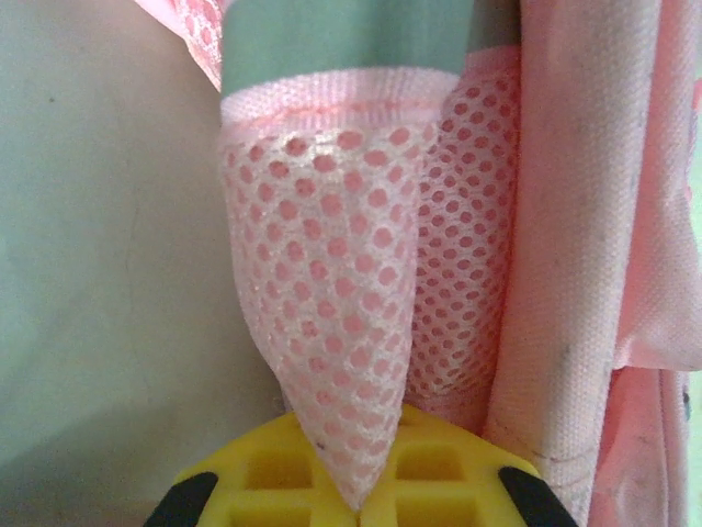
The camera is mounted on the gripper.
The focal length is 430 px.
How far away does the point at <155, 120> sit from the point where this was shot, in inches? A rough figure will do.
approximately 3 in
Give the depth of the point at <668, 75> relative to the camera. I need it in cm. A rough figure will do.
approximately 6 cm
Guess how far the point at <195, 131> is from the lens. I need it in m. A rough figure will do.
approximately 0.09 m
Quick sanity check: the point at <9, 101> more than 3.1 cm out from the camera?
yes
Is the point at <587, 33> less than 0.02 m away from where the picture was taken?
no
